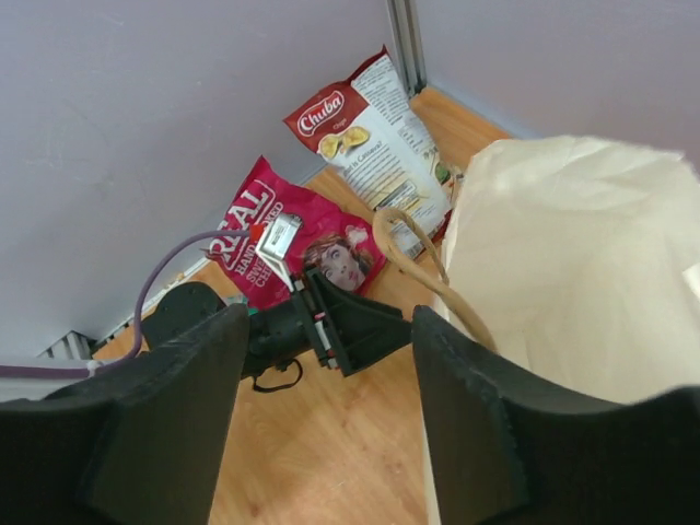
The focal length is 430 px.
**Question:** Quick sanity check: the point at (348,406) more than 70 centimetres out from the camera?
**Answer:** no

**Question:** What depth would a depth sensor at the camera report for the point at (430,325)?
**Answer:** approx. 12.5 centimetres

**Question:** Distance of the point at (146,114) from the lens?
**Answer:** approx. 54.3 centimetres

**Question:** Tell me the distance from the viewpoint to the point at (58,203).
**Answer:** approx. 55.1 centimetres

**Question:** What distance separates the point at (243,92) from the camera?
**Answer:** approx. 60.2 centimetres

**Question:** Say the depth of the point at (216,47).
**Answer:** approx. 54.1 centimetres

